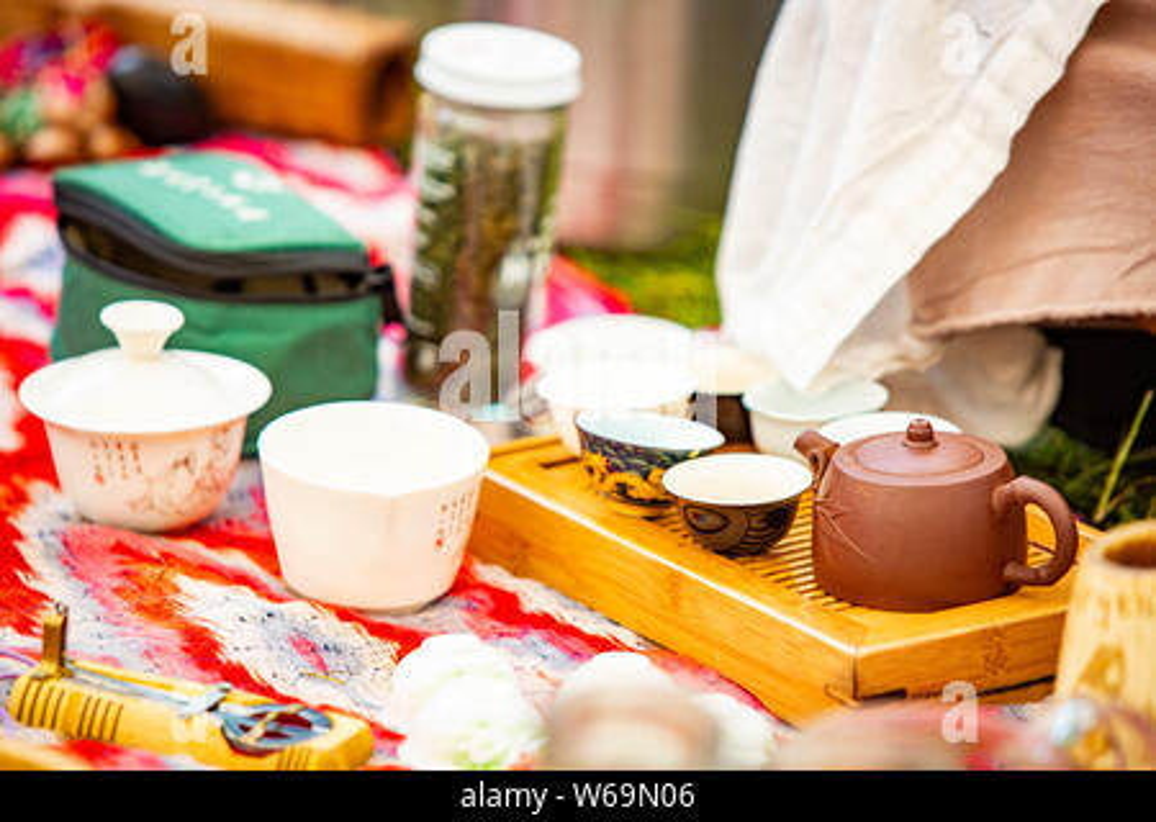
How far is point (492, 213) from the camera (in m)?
1.36
